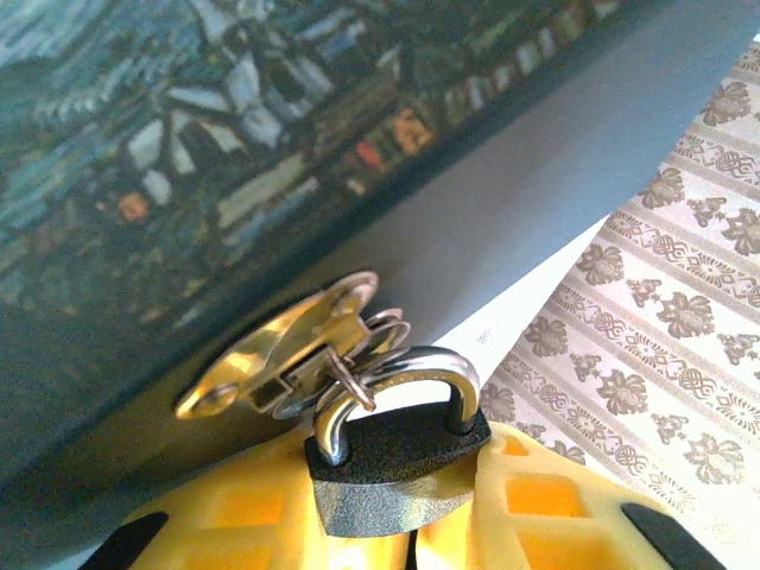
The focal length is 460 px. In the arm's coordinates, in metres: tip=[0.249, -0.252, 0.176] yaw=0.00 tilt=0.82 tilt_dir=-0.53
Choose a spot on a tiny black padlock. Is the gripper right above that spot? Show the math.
Tiny black padlock: pixel (392, 472)
Spot straight below the gripper: (102, 153)
Offset right in the image ≈ -0.007 m, ignoring height (the point only appears right of the landing spot because of the viewpoint)
Offset up in the image ≈ 0.020 m, ignoring height (the point only appears below the landing spot because of the viewpoint)
Image right, in the arm's axes = (cos(yaw), sin(yaw)) = (cos(0.00), sin(0.00)) = (1.000, 0.000)
Image up, in the arm's axes = (-sin(yaw), cos(yaw)) = (0.000, 1.000)
Move = offset right · image right + offset up · image up = -0.007 · (1.000, 0.000) + 0.020 · (0.000, 1.000) = (-0.007, 0.020) m
Goal = tip + move = (0.249, -0.252) + (-0.007, 0.020) = (0.242, -0.232) m
Distance to move = √((-0.007)² + 0.020²) = 0.021 m
Lined up (within 0.02 m)? 0.021 ≥ 0.02, so no
